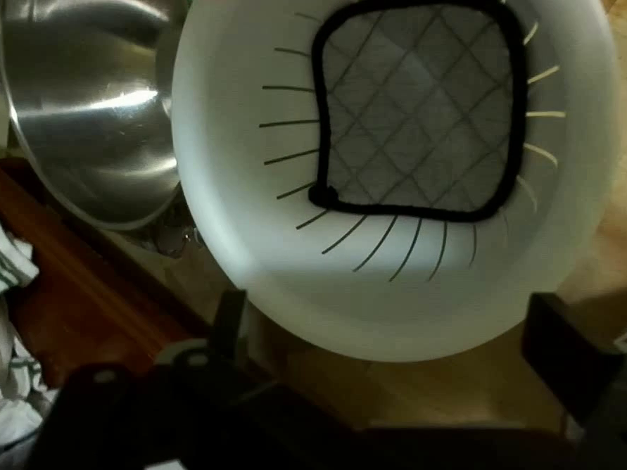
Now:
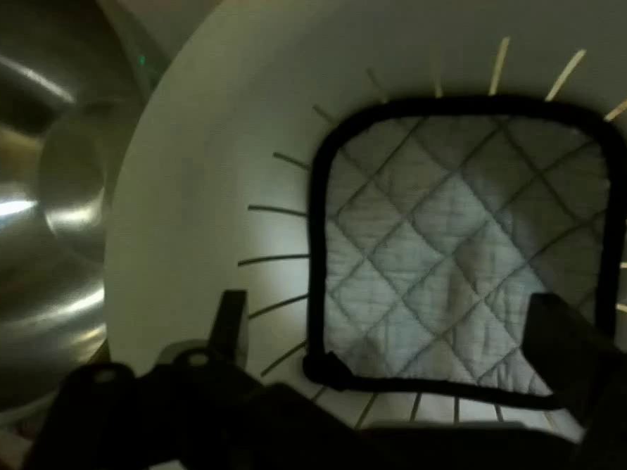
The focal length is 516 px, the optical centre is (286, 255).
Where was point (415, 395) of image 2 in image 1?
[393, 217]
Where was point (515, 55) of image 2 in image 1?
out of view
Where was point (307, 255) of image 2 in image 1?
[317, 120]
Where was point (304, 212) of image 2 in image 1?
[311, 89]
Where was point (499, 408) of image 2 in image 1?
[446, 224]
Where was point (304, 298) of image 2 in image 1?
[315, 151]
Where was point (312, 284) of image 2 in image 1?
[321, 141]
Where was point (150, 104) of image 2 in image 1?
[183, 28]
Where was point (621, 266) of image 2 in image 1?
[526, 115]
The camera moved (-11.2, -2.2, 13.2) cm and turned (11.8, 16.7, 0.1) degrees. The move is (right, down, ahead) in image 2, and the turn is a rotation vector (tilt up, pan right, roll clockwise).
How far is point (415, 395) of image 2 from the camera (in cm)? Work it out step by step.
Same point in image 1: (393, 217)
Lens distortion: small
Without the rotation = (393, 217) rotated by (-11.8, -16.7, -0.1) degrees = (241, 324)
Disparity in x = 241 - 415 = -174 px
Pixels from centre = 241 - 286 = -45 px
Depth = (focal length * move right - pixels from centre * move ahead) / disparity = (516 * (-11.2) - (-45) * 13.2) / (-174) = (-5779.2 - (-594)) / (-174) = -5185.2 / (-174) = 29.8 cm
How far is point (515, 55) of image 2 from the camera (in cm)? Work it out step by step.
Same point in image 1: out of view, so can't triangulate
Estimated depth: about 21.7 cm
